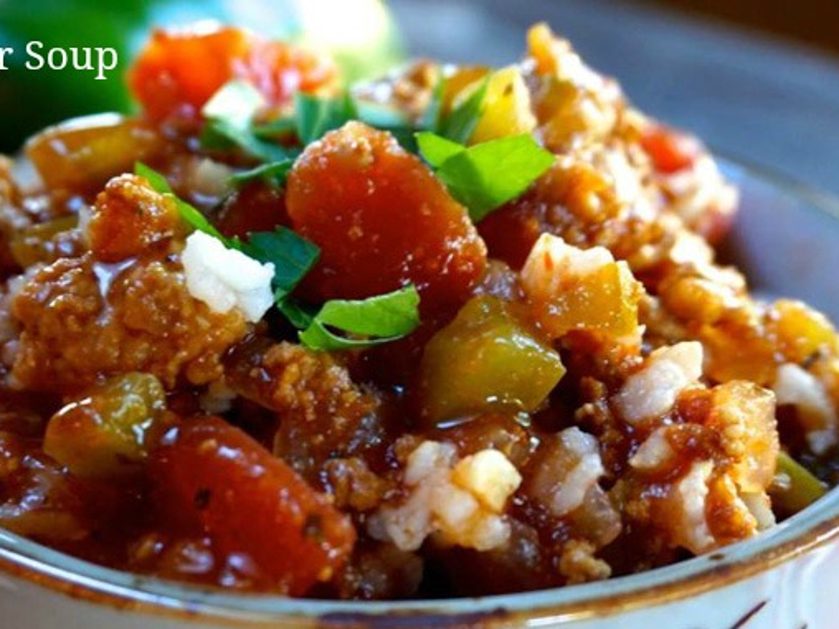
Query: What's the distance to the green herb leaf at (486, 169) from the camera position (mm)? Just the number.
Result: 234
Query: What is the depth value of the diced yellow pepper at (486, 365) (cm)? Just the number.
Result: 21.5
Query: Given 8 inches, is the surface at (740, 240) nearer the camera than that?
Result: no
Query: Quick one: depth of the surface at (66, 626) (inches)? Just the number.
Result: 8.0
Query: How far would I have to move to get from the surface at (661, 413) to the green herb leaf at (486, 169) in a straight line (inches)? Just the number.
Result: 1.3
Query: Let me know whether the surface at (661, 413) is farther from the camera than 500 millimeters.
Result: no
